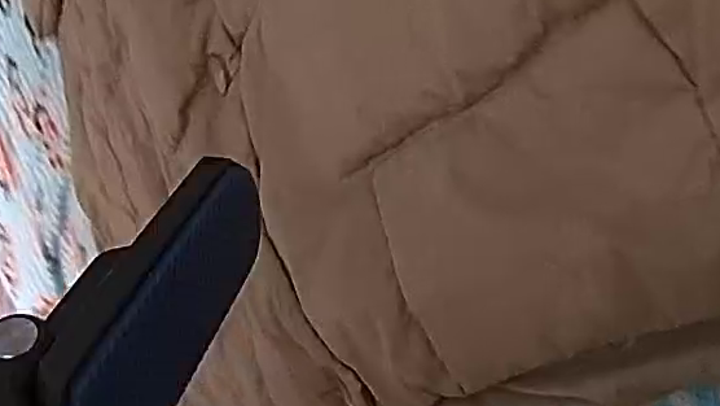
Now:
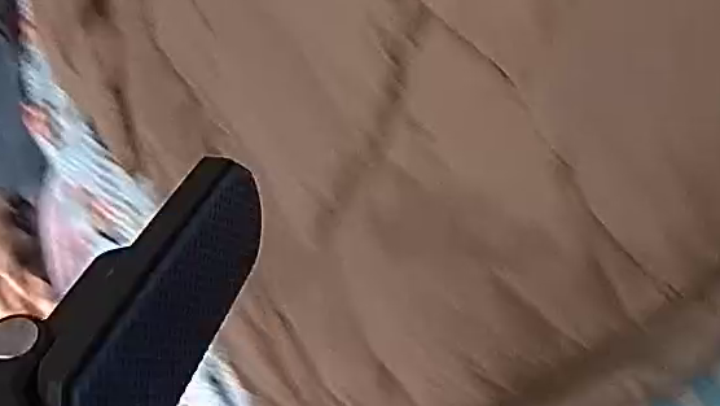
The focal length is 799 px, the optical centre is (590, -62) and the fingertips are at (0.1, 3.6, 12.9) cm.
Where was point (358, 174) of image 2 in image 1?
[433, 121]
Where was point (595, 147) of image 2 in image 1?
out of view
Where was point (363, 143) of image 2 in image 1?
[459, 93]
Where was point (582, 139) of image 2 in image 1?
out of view
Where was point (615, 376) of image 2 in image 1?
[696, 354]
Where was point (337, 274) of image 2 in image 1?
[369, 212]
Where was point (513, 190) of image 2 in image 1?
[645, 173]
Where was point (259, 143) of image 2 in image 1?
[302, 64]
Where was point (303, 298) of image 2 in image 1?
[317, 233]
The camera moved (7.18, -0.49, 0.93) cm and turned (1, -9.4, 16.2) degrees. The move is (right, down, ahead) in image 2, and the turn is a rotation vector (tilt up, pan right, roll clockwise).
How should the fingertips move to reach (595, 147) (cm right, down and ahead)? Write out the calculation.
Match in image 1: out of view, so can't triangulate
Depth ~ 13.3 cm
Right of the camera = (x - centre x) * depth / focal length = (595 - 590) * 13.3 / 799 = 0.1 cm
Down from the camera = (y - centre y) * depth / focal length = (147 - (-62)) * 13.3 / 799 = 3.5 cm
From the fingertips = (right, down, depth) - fingertips = (0.1, 3.5, 13.3) - (0.1, 3.6, 12.9) = (0.0, -0.1, 0.4) cm
Would the fingertips close on that exact spot? yes
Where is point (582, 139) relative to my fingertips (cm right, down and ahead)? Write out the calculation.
Match in image 1: out of view, so can't triangulate
Depth ~ 13.5 cm
Right of the camera = (x - centre x) * depth / focal length = (582 - 590) * 13.5 / 799 = -0.1 cm
Down from the camera = (y - centre y) * depth / focal length = (139 - (-62)) * 13.5 / 799 = 3.4 cm
From the fingertips = (right, down, depth) - fingertips = (-0.1, 3.4, 13.5) - (0.1, 3.6, 12.9) = (-0.2, -0.2, 0.6) cm
Would the fingertips close on that exact spot? maybe
